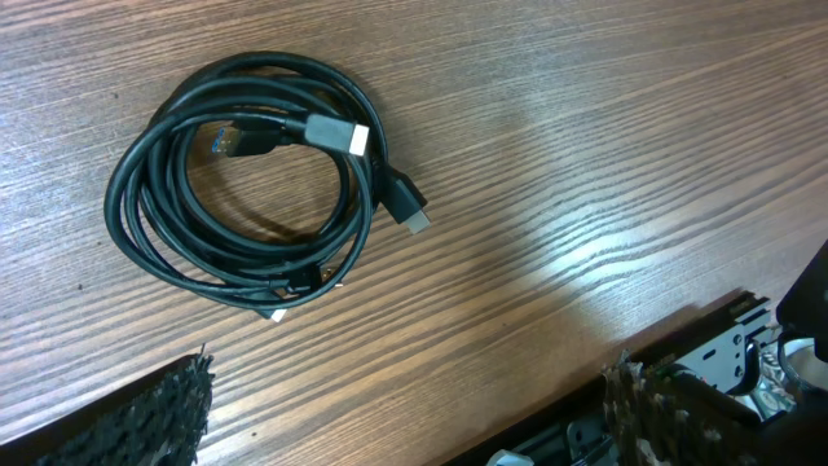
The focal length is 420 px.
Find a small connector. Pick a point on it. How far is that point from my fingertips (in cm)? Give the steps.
Where the fingertips would meet: at (410, 382), depth ≈ 9.5 cm
Small connector: at (404, 201), depth ≈ 22.9 cm
Ahead = object depth − fingertip depth = 22.9 − 9.5 = 13.4 cm
Right of the fingertips ≈ -0.5 cm
Down from the fingertips ≈ -5.2 cm
Distance = √(ahead² + right² + down²) = √(13.4² + (-0.5)² + (-5.2)²) = 14.4 cm
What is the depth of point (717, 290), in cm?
39.6
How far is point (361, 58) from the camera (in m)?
0.239
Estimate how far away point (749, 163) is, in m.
0.369
